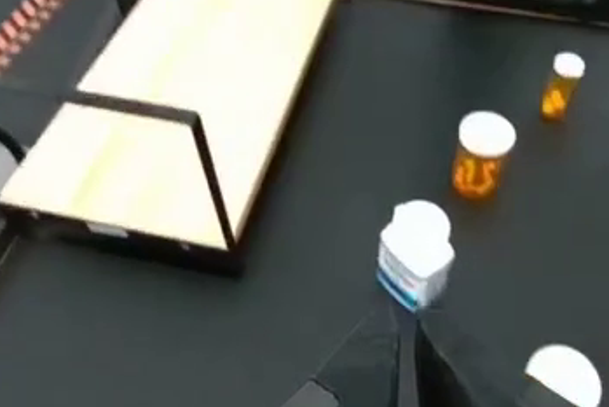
- Determine the physical width of the white bottle located at (414, 248). (in cm) Format: JSON
- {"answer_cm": 5.4}
- Measure the width of the white cap located at (489, 135) from the image. (in cm) Format: JSON
- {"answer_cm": 4.6}
- Estimate the camera's range to the white cap located at (489, 135). (in cm) Format: JSON
- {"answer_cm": 46.7}
